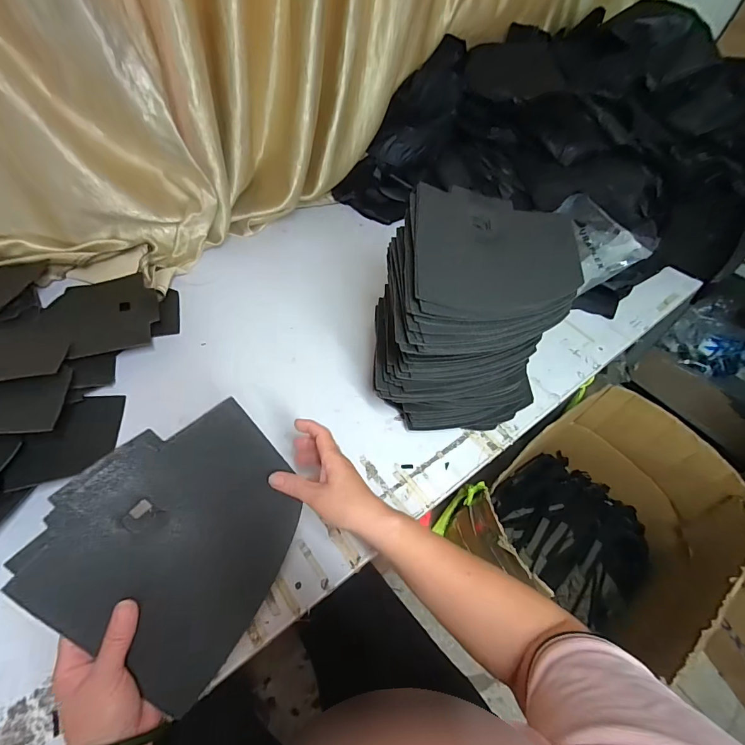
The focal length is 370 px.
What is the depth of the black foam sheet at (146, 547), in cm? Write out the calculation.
Edge pixels: (251, 419), (81, 649)
True size ~ 27.4 cm
Apparent size = sqrt((251 - 81)**2 + (649 - 419)**2) = 286 px
Depth = focal length * true size / apparent size = 370 * 27.4 / 286 = 35.4 cm
